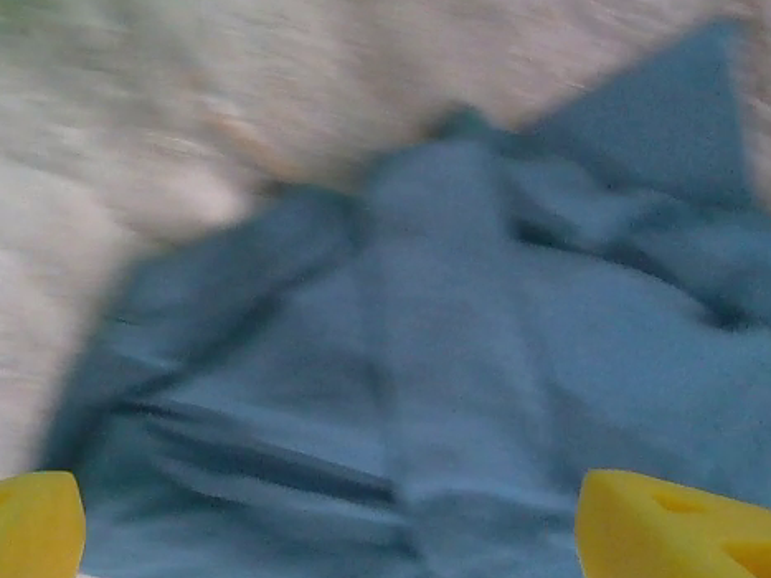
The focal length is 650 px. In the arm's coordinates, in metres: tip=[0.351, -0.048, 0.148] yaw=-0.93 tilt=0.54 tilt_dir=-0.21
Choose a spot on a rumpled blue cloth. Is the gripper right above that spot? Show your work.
Rumpled blue cloth: pixel (476, 379)
Where the gripper would land: (165, 337)
Error right in the image ~ 0.119 m
Error up in the image ~ -0.028 m
Image right, in the arm's axes = (cos(yaw), sin(yaw)) = (cos(-0.93), sin(-0.93)) = (0.598, -0.802)
Image up, in the arm's axes = (-sin(yaw), cos(yaw)) = (0.802, 0.598)
Move = error right * image right + error up * image up = 0.119 * (0.598, -0.802) + (-0.028) * (0.802, 0.598) = (0.049, -0.112) m
New position = tip + move = (0.351, -0.048) + (0.049, -0.112) = (0.400, -0.160) m
Length of the move = sqrt(0.049**2 + (-0.112)**2) = 0.122 m
Lined up (within 0.02 m)? 0.122 >= 0.02, so no
